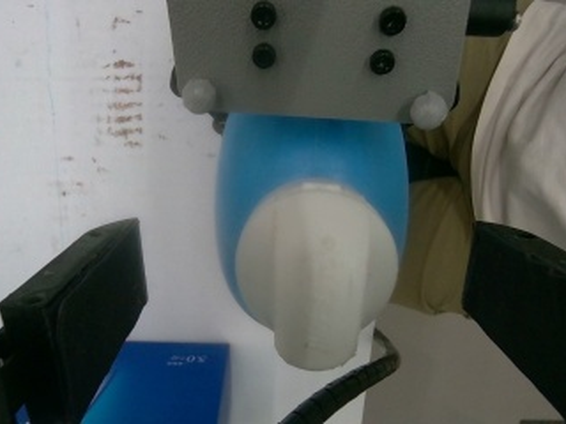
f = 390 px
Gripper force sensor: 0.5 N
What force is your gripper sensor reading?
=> My gripper force sensor is reading 0.5 N.
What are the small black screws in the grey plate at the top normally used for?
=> Fastening parts together
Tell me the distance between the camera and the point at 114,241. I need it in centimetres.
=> 8.2 centimetres.
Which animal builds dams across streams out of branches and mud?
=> Beavers build dams out of branches and mud.
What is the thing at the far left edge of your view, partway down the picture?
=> It is one of my black gripper fingers.
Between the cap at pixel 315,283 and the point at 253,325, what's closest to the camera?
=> That would be the cap at pixel 315,283.
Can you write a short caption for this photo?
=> A rounded blue object with a white top sits between two black gripper fingers above a white surface.
